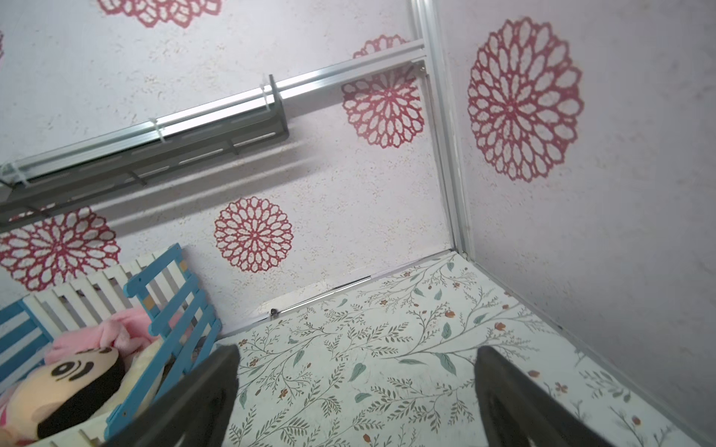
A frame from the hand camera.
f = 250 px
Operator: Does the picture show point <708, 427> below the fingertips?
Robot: yes
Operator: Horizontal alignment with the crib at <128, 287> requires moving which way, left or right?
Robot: left
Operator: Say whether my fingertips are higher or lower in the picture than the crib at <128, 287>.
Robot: lower
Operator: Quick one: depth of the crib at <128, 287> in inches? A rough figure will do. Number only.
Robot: 15
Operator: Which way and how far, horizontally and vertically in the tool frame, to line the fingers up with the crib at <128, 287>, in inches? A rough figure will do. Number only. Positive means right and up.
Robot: -13, -7
